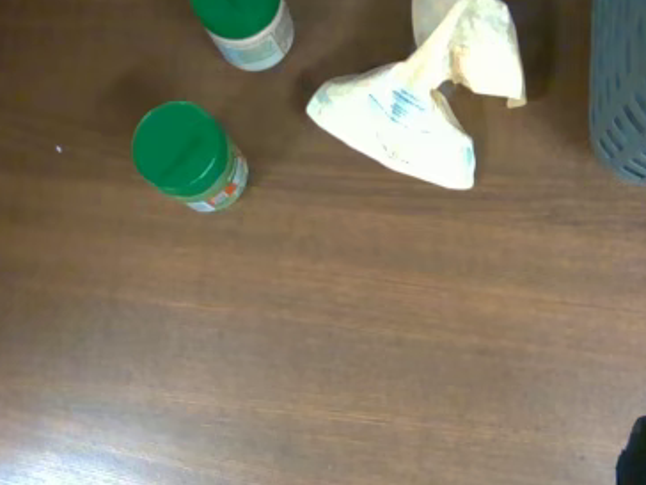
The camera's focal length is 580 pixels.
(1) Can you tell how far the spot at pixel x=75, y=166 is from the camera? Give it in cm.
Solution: 51.8 centimetres
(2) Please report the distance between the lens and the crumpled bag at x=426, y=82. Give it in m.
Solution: 0.418 metres
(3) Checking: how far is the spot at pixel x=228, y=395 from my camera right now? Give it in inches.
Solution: 18.4 inches
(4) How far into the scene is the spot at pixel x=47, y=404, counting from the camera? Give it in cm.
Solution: 48.8 centimetres
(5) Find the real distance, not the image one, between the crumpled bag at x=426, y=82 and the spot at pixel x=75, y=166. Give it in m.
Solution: 0.316 metres
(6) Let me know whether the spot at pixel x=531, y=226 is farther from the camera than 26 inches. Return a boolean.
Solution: false
